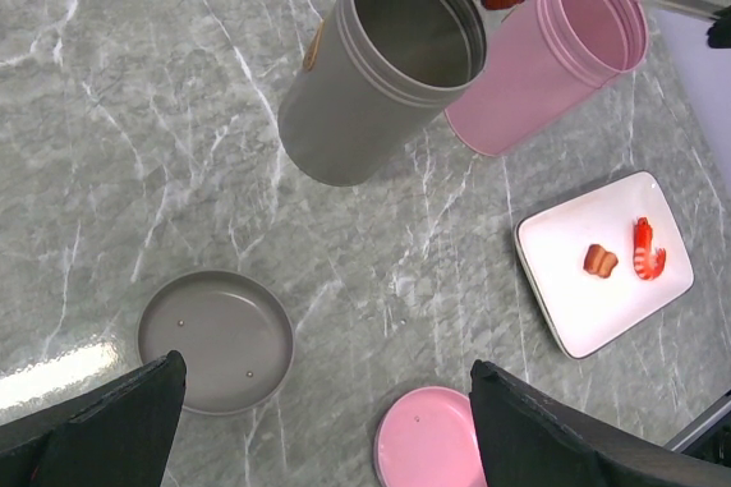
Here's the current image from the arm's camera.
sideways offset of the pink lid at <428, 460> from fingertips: 76 millimetres to the right
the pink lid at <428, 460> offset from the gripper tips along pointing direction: 95 millimetres
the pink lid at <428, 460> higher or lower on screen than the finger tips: lower
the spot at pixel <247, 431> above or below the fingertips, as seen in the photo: below
